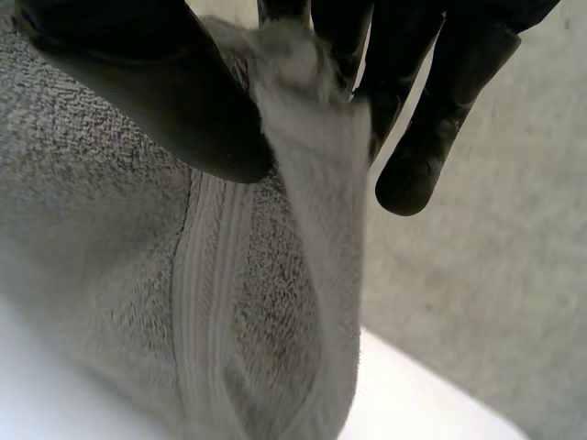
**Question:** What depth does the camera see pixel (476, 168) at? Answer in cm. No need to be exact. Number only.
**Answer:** 60

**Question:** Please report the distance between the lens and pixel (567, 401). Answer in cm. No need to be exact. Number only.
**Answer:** 58

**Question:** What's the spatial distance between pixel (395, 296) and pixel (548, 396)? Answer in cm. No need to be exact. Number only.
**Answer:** 28

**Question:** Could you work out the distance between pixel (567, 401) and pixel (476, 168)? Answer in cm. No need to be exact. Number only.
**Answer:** 41

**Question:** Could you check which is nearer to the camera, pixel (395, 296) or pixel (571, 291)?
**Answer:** pixel (571, 291)

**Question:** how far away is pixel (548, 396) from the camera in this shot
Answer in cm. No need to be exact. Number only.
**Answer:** 59

